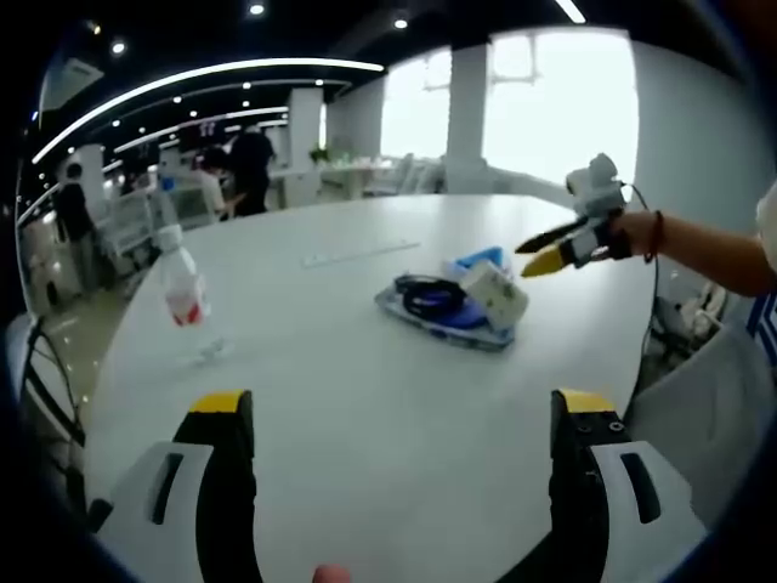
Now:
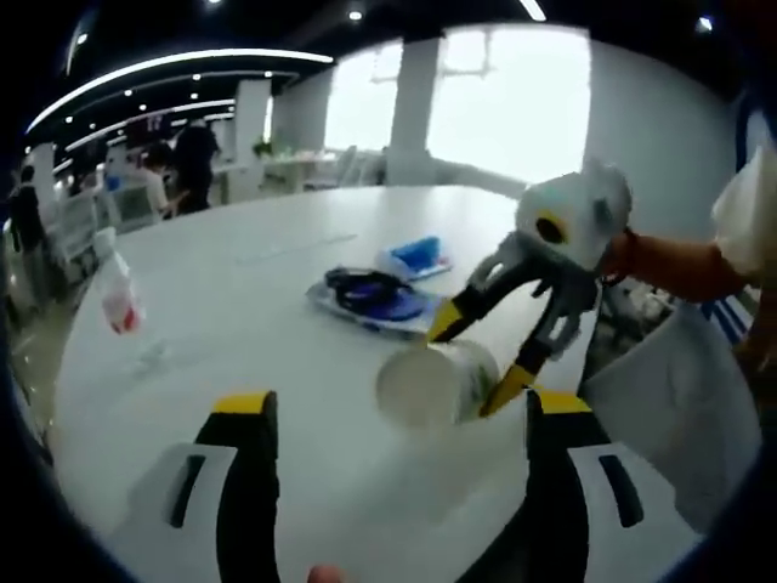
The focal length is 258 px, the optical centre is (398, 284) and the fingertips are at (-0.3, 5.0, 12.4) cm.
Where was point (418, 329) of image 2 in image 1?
[484, 337]
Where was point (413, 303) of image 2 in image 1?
[479, 311]
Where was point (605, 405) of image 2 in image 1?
[649, 423]
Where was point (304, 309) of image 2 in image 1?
[373, 313]
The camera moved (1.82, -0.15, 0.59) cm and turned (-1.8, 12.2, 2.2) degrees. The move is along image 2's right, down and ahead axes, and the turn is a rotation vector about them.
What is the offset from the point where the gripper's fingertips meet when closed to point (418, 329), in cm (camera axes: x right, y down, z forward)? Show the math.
In image 1: (484, 337)
Lens distortion: too large to triangulate
Estimated depth ≈ 33.2 cm
Right of the camera = (x − centre x) × depth / focal length = (418 − 398) × 33.2 / 258 = 2.6 cm
Down from the camera = (y − centre y) × depth / focal length = (329 − 284) × 33.2 / 258 = 5.8 cm
Offset = (right, down, depth) − fingertips = (2.6, 5.8, 33.2) − (-0.3, 5.0, 12.4) = (2.9, 0.8, 20.8) cm
Is that point where the fingertips would close? no
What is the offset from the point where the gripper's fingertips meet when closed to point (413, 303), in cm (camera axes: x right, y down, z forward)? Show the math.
In image 1: (479, 311)
Lens distortion: small
Corrected for the turn = (479, 311) rotated by (1.8, -12.2, -2.2) degrees = (422, 300)
Parallax in x = 422 − 413 = 9 px, too small to triangulate
Estimated depth ≈ 38.6 cm
Right of the camera = (x − centre x) × depth / focal length = (413 − 398) × 38.6 / 258 = 2.2 cm
Down from the camera = (y − centre y) × depth / focal length = (303 − 284) × 38.6 / 258 = 2.8 cm
Offset = (right, down, depth) − fingertips = (2.2, 2.8, 38.6) − (-0.3, 5.0, 12.4) = (2.5, -2.2, 26.2) cm
Is that point where the fingertips would close? no
